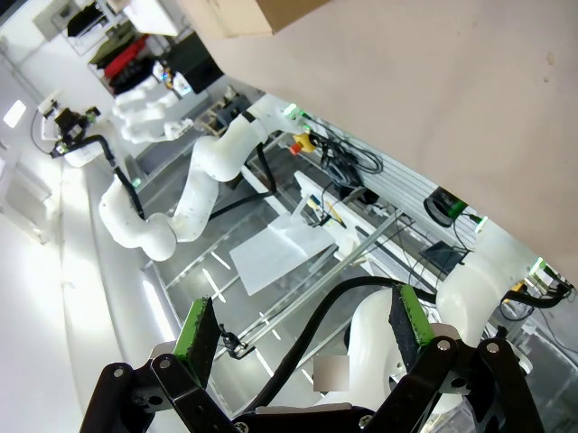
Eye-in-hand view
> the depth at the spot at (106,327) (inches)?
About 96.4in.
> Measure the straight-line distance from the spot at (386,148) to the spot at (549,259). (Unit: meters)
About 0.330m.
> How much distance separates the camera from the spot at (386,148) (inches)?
About 21.9in.
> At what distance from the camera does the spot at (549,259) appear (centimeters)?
About 34.7cm.
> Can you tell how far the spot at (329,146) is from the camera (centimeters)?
About 110.8cm.
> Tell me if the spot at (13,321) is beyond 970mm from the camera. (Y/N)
Y.
